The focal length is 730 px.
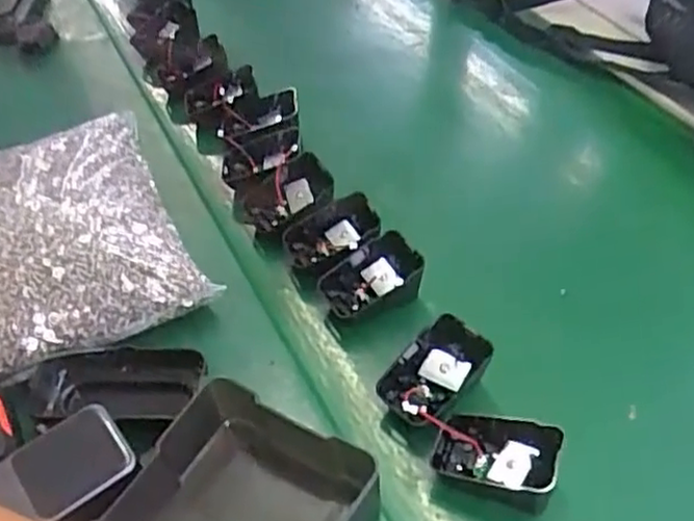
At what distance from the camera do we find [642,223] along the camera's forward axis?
68.6 cm

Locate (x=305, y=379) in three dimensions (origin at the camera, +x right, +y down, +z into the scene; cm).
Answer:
(-2.8, 7.9, 47.8)

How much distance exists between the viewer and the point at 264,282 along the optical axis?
0.535 m

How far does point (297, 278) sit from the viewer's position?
1.728ft

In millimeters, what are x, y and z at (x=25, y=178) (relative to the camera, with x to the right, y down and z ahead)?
(-249, -63, 562)

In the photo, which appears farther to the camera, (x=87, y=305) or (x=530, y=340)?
(x=530, y=340)

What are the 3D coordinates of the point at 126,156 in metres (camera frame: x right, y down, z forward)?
(-0.181, -0.085, 0.598)

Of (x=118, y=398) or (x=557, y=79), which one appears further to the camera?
(x=557, y=79)

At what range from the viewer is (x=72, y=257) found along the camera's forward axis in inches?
18.86

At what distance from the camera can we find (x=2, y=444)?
0.402 meters

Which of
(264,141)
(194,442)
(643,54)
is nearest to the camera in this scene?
(194,442)

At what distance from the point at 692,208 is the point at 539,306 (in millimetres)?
188

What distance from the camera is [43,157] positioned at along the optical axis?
0.581m

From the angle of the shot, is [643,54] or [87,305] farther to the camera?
[643,54]

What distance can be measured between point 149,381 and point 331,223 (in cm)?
17.7

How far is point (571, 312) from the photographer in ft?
2.434

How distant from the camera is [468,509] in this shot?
0.413 meters

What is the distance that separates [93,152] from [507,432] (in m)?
0.381

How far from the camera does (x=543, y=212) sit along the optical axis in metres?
0.771

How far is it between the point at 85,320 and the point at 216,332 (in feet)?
0.291

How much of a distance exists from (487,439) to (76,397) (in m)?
0.260

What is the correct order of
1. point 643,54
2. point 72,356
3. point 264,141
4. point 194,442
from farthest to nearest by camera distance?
point 643,54
point 264,141
point 72,356
point 194,442

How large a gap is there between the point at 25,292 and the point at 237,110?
278mm
